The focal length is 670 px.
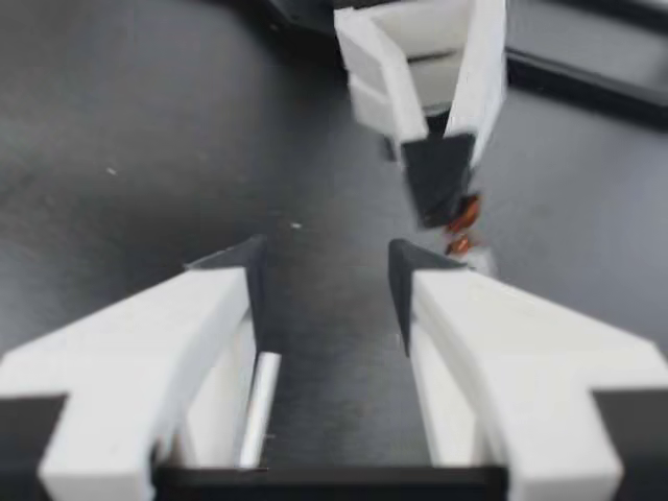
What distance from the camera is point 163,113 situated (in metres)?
0.569

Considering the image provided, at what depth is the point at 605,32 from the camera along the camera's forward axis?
2.497 ft

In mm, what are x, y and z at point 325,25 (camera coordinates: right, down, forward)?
(-6, -223, 631)

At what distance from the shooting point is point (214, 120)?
1.904 feet

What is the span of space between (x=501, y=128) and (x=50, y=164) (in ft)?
1.319

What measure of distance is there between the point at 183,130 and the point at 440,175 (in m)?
0.359

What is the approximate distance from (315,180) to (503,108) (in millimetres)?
215

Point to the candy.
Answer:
[459,223]

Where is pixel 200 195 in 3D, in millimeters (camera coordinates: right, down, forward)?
(-104, -52, 530)

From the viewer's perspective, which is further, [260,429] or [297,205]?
[297,205]

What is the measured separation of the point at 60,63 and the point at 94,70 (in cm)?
2.9

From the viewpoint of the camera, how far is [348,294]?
516mm

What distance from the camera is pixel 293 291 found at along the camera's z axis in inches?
19.82

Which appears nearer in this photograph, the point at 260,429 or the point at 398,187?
the point at 260,429

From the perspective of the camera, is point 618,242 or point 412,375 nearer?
point 412,375

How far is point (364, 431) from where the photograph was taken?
0.456 meters

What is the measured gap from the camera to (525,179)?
0.607 metres

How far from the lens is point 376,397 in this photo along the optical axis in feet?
1.552
